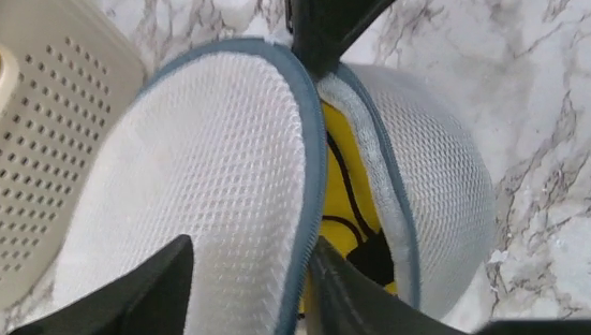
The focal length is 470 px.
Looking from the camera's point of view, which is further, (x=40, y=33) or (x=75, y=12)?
(x=75, y=12)

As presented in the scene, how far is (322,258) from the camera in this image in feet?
0.38

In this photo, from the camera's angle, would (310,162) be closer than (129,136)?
Yes

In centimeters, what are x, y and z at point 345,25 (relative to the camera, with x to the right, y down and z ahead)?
(1.6, -4.4, 14.9)

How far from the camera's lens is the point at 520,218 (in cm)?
29.8

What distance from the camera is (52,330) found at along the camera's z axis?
2.77 inches

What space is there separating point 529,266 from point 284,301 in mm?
233

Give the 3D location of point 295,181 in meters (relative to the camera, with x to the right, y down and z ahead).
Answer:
(0.000, 0.004, 0.126)

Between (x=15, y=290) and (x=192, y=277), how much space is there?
0.25 metres

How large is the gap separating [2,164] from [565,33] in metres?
0.36

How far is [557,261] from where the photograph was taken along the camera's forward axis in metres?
0.29

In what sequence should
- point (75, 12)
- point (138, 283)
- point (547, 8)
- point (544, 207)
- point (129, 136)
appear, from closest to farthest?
1. point (138, 283)
2. point (129, 136)
3. point (75, 12)
4. point (544, 207)
5. point (547, 8)

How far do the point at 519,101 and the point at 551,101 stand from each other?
0.02 meters

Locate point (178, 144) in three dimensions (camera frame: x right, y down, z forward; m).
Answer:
(-0.044, -0.008, 0.171)

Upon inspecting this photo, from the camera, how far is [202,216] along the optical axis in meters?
0.15

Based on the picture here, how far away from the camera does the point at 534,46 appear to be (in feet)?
1.05

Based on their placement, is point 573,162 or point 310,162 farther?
point 573,162

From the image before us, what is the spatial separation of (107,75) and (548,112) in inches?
11.36

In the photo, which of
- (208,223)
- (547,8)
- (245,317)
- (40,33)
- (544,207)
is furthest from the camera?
(547,8)

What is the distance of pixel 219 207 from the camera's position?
14.4 centimetres

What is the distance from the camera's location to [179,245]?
0.13m

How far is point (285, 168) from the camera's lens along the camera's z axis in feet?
0.43

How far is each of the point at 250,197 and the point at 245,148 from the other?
0.02 m
